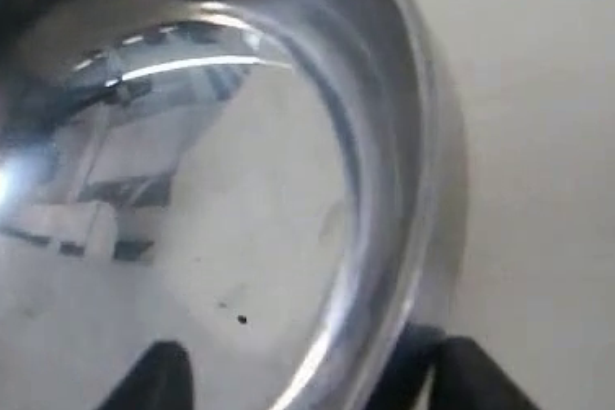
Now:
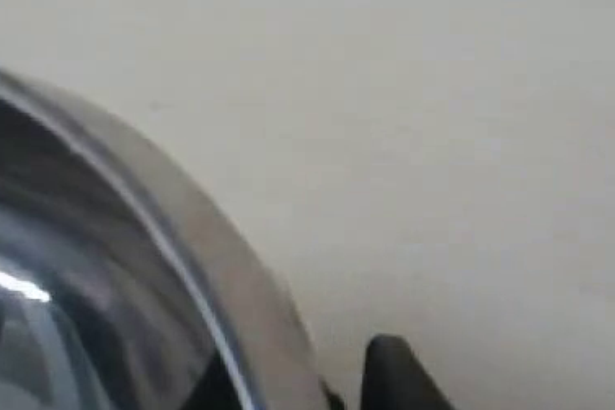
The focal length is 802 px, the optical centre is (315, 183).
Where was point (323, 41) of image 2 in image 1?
out of view
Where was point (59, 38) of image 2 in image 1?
out of view
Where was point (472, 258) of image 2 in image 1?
out of view
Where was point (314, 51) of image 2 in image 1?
out of view
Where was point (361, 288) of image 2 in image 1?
out of view
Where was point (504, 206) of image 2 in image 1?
out of view
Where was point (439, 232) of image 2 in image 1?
out of view
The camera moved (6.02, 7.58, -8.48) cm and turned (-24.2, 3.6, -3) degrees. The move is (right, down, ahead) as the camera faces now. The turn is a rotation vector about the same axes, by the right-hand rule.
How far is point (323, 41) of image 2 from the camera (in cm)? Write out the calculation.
Match in image 1: out of view, so can't triangulate
Estimated depth ≈ 23.1 cm
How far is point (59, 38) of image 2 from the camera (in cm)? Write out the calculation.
Match in image 1: out of view, so can't triangulate
Estimated depth ≈ 26.3 cm
